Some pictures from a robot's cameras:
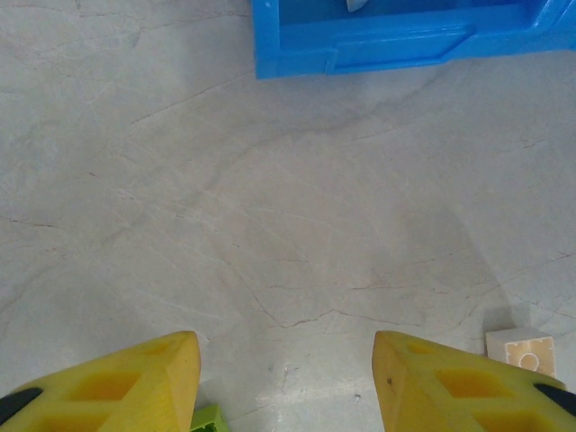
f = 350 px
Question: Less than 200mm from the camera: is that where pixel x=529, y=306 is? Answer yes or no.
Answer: No

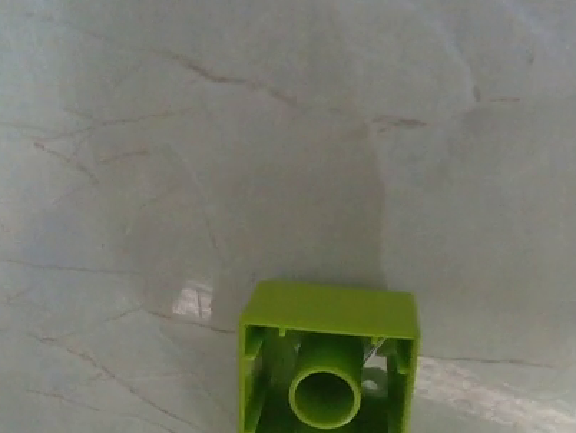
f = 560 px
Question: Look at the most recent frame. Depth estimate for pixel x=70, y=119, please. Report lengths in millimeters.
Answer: About 117mm from the camera.

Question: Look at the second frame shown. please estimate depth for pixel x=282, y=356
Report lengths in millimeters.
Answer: The depth is 116mm.

